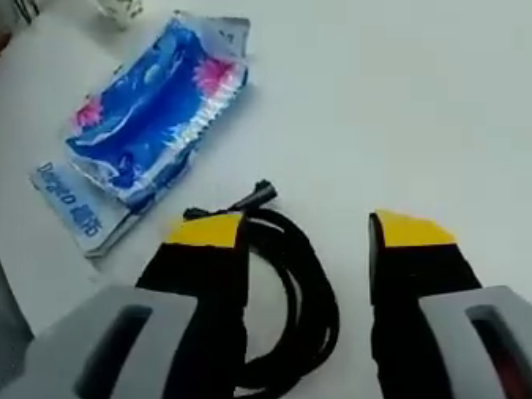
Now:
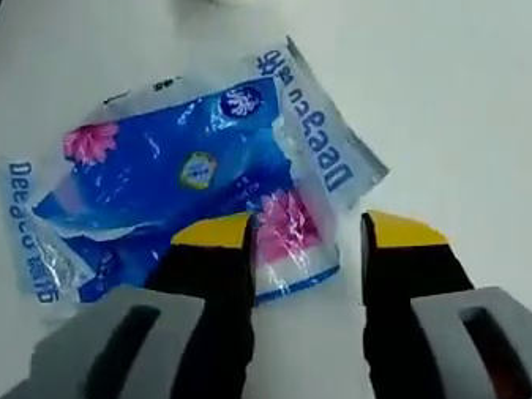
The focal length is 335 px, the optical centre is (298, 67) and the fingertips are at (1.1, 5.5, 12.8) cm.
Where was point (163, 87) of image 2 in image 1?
[116, 67]
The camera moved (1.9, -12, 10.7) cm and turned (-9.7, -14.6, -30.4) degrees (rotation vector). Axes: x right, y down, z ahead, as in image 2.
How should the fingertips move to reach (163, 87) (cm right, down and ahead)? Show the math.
Same point in image 1: (116, 67)
Lens distortion: too large to triangulate
Depth by eye ~ 18.5 cm
Right of the camera ~ -7.9 cm
Down from the camera ~ 1.2 cm
Offset = (right, down, depth) - fingertips = (-7.9, 1.2, 18.5) - (1.1, 5.5, 12.8) = (-9.0, -4.3, 5.7) cm
Would the fingertips close on that exact spot? no
